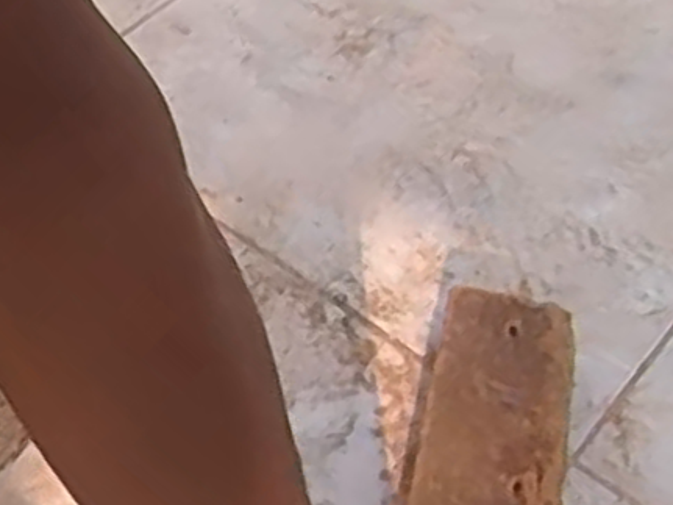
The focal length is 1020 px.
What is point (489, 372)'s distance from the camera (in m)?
0.472

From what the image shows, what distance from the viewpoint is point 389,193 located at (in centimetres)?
60.8

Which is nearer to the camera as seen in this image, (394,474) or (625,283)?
(394,474)

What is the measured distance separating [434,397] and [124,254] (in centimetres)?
26.2

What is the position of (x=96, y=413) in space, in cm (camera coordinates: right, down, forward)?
(-5.8, 3.9, 24.3)

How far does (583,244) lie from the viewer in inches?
23.04

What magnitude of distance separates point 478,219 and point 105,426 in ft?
1.253

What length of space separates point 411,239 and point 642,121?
0.172 metres

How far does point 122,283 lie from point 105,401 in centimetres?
3.1

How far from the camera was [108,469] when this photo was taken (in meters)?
0.255

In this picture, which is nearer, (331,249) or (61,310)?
(61,310)

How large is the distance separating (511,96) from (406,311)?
0.179 metres

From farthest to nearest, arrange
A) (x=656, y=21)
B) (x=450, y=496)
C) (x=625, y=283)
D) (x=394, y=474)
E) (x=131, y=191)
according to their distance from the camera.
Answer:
1. (x=656, y=21)
2. (x=625, y=283)
3. (x=394, y=474)
4. (x=450, y=496)
5. (x=131, y=191)

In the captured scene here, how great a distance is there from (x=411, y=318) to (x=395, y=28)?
9.23 inches

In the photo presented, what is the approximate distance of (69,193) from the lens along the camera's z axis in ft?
0.726

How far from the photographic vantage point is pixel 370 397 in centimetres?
52.0

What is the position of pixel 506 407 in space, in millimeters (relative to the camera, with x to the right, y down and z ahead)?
(74, 68, 461)

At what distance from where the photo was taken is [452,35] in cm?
69.4

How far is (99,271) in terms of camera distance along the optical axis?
0.745 feet

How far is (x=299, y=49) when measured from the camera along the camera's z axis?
0.689m

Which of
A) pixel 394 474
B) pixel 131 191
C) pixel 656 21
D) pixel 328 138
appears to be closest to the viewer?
pixel 131 191

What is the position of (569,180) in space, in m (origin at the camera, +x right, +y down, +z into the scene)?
(0.135, -0.042, 0.613)
